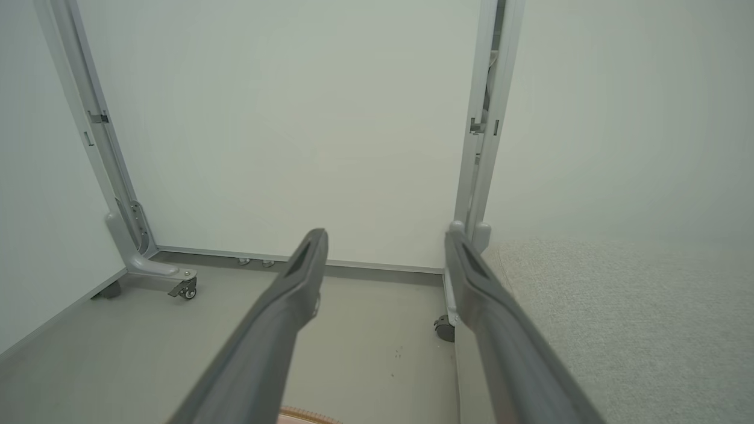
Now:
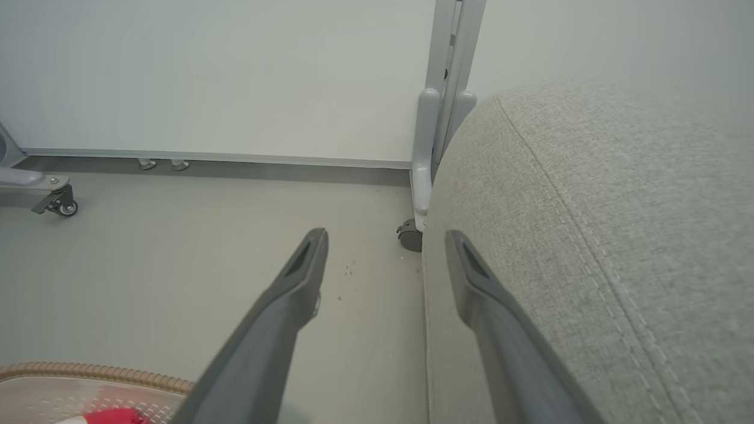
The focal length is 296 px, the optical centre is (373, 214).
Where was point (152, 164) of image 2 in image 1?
[247, 261]
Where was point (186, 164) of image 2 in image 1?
[272, 262]
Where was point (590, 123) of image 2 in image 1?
[538, 275]
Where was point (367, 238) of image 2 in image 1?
[411, 329]
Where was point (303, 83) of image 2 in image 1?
[368, 214]
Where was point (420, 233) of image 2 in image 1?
[452, 327]
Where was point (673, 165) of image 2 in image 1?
[568, 302]
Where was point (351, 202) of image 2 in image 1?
[397, 299]
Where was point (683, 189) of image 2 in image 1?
[568, 314]
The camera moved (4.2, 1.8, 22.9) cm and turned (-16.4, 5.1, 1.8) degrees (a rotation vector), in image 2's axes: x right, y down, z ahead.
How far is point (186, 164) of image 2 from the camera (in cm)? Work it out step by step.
Match in image 1: (272, 262)
Lens distortion: small
Corrected for the turn = (272, 262) rotated by (16.4, -5.1, -1.8) degrees = (243, 180)
Shift in x = 243 − 186 = 57 px
Pixels from centre = 243 − 373 = -130 px
Depth = (focal length × move right − pixels from centre × move ahead) ÷ shift = (296 × 4.2 − (-130) × 22.9) ÷ 57 = (1243.2 − (-2977)) ÷ 57 = 4220.2 ÷ 57 = 74.0 cm
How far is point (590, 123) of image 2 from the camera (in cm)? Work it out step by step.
Match in image 1: (538, 275)
Lens distortion: small
Corrected for the turn = (538, 275) rotated by (16.4, -5.1, -1.8) degrees = (503, 184)
Shift in x = 503 − 590 = -87 px
Pixels from centre = 503 − 373 = 130 px
Depth = (focal length × move right − pixels from centre × move ahead) ÷ shift = (296 × 4.2 − 130 × 22.9) ÷ (-87) = (1243.2 − 2977) ÷ (-87) = -1733.8 ÷ (-87) = 19.9 cm
